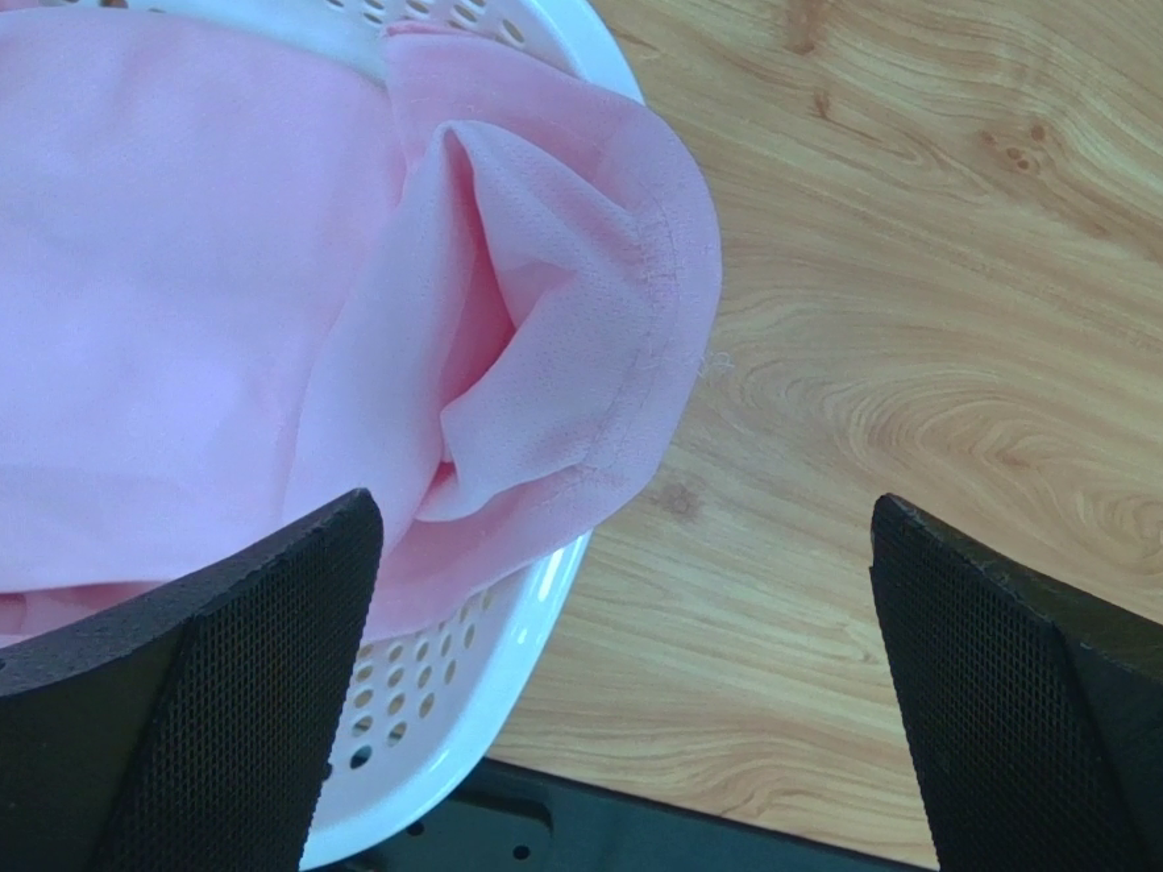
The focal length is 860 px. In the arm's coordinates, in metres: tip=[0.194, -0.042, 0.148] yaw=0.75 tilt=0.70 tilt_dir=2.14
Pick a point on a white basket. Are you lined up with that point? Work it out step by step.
White basket: at (506, 684)
Where the gripper would land if it went straight down: (600, 463)
Gap right in the image ≈ -0.021 m
Gap up in the image ≈ -0.061 m
Image right, in the arm's axes = (cos(yaw), sin(yaw)) = (cos(0.75), sin(0.75)) = (0.732, 0.682)
Image up, in the arm's axes = (-sin(yaw), cos(yaw)) = (-0.682, 0.732)
Move = gap right × image right + gap up × image up = -0.021 × (0.732, 0.682) + (-0.061) × (-0.682, 0.732) = (0.026, -0.059) m
New position = tip + move = (0.194, -0.042) + (0.026, -0.059) = (0.220, -0.101) m
Length of the move = √(0.026² + (-0.059)²) = 0.064 m
Lined up (within 0.02 m)? 0.064 ≥ 0.02, so no
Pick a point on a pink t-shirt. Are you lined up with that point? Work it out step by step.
Pink t-shirt: at (71, 319)
Where the gripper would land if it went straight down: (600, 463)
Gap right in the image ≈ -0.136 m
Gap up in the image ≈ 0.026 m
Image right, in the arm's axes = (cos(yaw), sin(yaw)) = (cos(0.75), sin(0.75)) = (0.732, 0.682)
Image up, in the arm's axes = (-sin(yaw), cos(yaw)) = (-0.682, 0.732)
Move = gap right × image right + gap up × image up = -0.136 × (0.732, 0.682) + 0.026 × (-0.682, 0.732) = (-0.117, -0.074) m
New position = tip + move = (0.194, -0.042) + (-0.117, -0.074) = (0.077, -0.116) m
Length of the move = √((-0.117)² + (-0.074)²) = 0.138 m
Lined up (within 0.02 m)? 0.138 ≥ 0.02, so no
